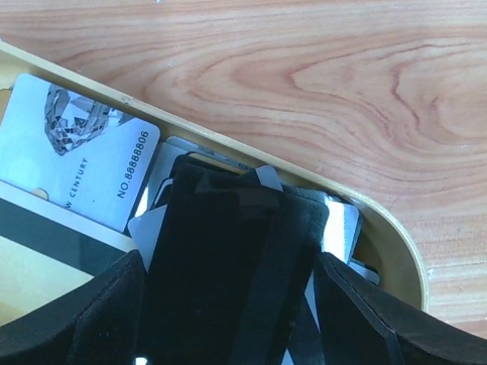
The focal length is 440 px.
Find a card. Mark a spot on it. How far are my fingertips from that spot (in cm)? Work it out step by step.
Where the fingertips would meet: pixel (234, 261), depth ≈ 14.9 cm
Card: pixel (73, 149), depth ≈ 15.2 cm
Ahead = object depth - fingertip depth = 15.2 - 14.9 = 0.3 cm
Right of the fingertips ≈ -5.7 cm
Down from the fingertips ≈ -3.9 cm
Total distance = √(ahead² + right² + down²) = √(0.3² + (-5.7)² + (-3.9)²) = 6.9 cm
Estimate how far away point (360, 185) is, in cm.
17.0
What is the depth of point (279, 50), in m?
0.165
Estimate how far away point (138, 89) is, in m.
0.166
